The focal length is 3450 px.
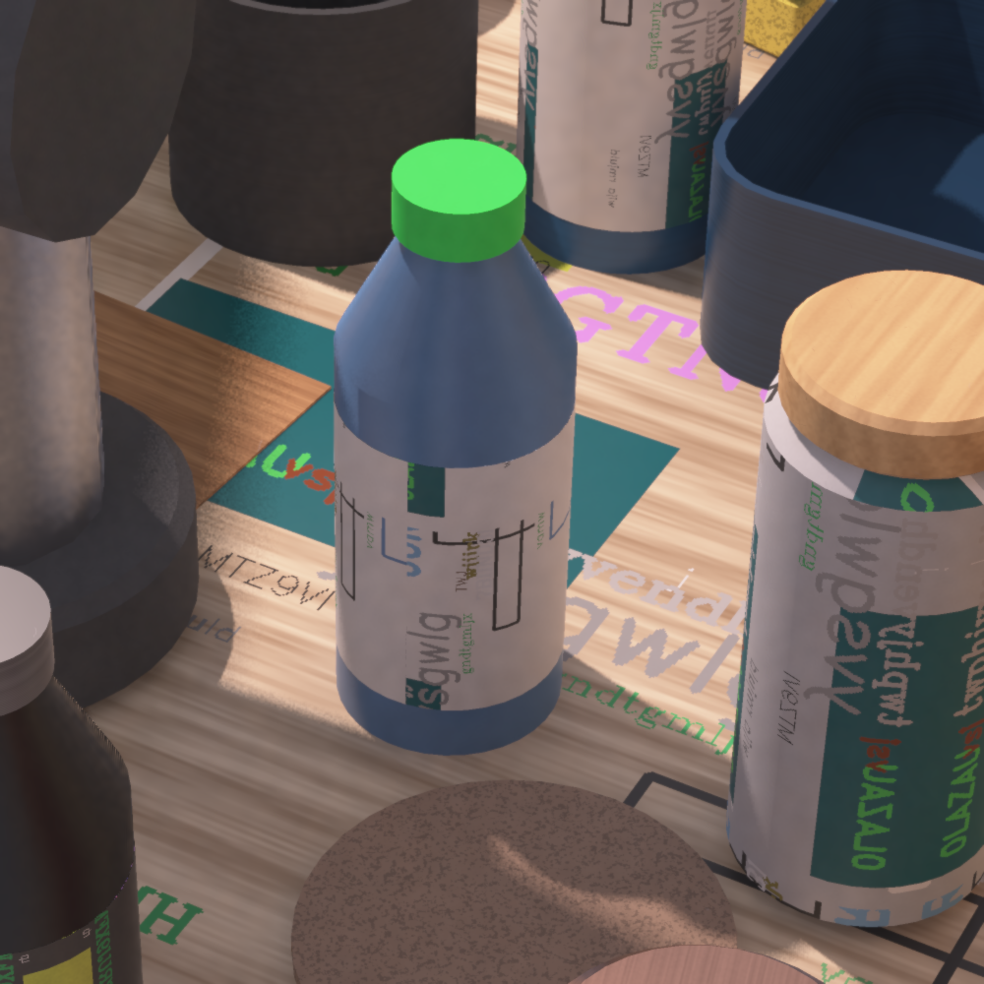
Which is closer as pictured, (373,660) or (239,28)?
(373,660)

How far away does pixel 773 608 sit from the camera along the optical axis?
29.65 inches

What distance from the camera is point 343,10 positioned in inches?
37.44

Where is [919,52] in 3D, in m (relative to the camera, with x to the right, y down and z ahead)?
(0.131, -0.134, 1.054)

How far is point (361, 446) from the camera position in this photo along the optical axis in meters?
0.80

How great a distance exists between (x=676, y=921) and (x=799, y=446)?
0.13 m

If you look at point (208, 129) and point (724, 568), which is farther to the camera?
point (208, 129)

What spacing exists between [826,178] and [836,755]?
31.6 cm

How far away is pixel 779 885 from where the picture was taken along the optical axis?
796 mm

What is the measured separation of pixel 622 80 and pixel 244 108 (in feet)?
0.35

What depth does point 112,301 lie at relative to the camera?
98.5 cm

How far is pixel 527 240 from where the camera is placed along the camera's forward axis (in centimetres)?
101.5

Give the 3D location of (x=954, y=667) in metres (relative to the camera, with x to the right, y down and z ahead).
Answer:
(0.100, 0.038, 0.746)

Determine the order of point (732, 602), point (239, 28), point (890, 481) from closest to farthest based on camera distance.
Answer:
point (890, 481), point (732, 602), point (239, 28)

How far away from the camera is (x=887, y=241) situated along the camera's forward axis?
913 mm

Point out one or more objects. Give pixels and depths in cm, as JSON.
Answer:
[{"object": "bottle", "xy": [453, 465], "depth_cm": 78.6}]

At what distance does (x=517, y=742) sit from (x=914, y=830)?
4.54 inches

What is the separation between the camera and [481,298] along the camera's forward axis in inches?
30.42
